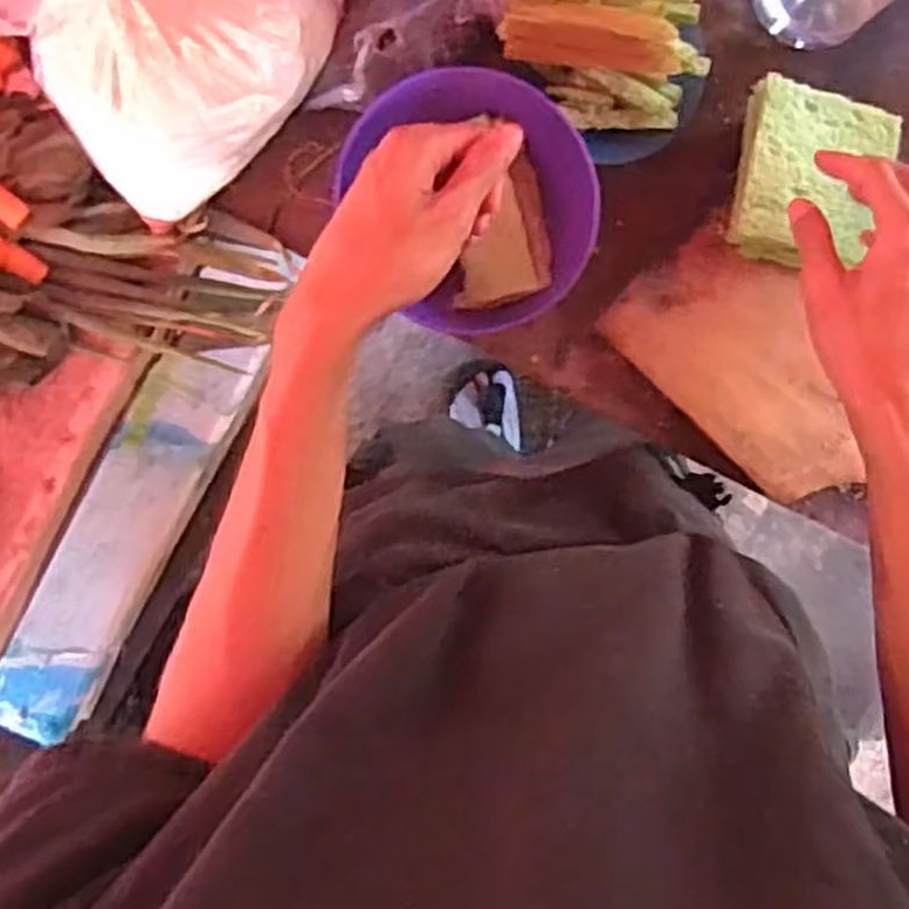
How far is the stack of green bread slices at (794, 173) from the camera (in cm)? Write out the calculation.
Edges: (836, 94), (778, 265)
Physical size ~ 11.9 cm
Apparent size = sqrt((836 - 778)**2 + (265 - 94)**2) = 181 px
Focal length ~ 900 px
Distance = focal length * physical size / apparent size = 900 * 11.9 / 181 = 59.2 cm
